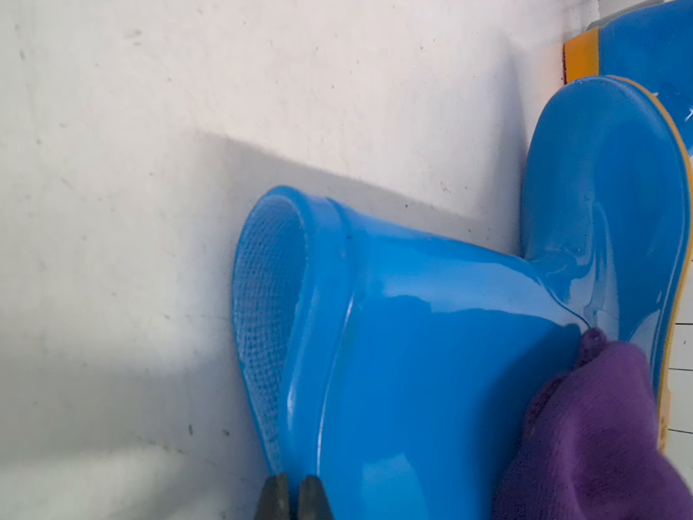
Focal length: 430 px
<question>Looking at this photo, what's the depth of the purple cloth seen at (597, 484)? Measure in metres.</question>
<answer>That's 0.172 metres.</answer>
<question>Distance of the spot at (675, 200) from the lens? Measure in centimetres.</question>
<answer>22.0 centimetres or so.</answer>
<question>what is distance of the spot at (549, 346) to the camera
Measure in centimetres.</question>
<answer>Around 17.3 centimetres.</answer>
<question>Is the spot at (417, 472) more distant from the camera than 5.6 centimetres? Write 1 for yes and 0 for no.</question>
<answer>1</answer>
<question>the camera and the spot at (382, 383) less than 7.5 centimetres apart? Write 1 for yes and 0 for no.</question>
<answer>0</answer>
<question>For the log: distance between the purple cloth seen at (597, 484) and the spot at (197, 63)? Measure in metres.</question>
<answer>About 0.186 metres, straight-line.</answer>
